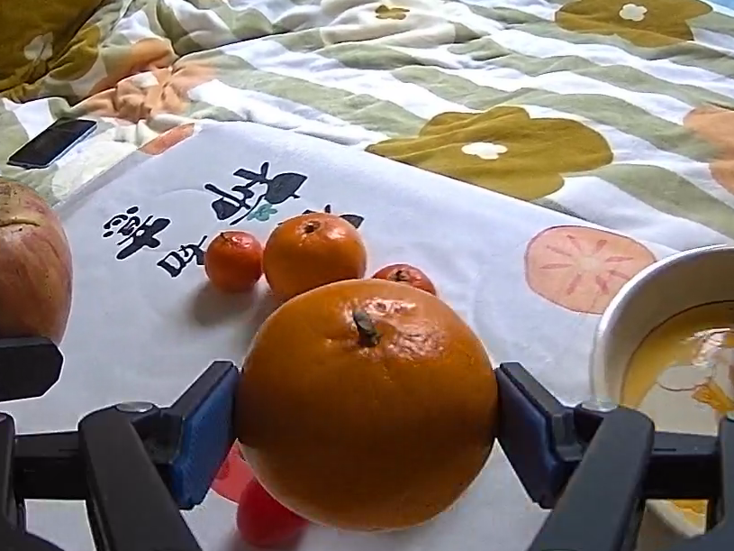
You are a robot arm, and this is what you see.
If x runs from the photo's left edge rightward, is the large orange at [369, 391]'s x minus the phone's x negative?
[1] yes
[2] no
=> [2]
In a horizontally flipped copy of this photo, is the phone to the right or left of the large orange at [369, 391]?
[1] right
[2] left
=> [1]
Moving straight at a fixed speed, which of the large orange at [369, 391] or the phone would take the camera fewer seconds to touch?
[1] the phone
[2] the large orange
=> [2]
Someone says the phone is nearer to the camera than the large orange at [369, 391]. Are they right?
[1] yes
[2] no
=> [2]
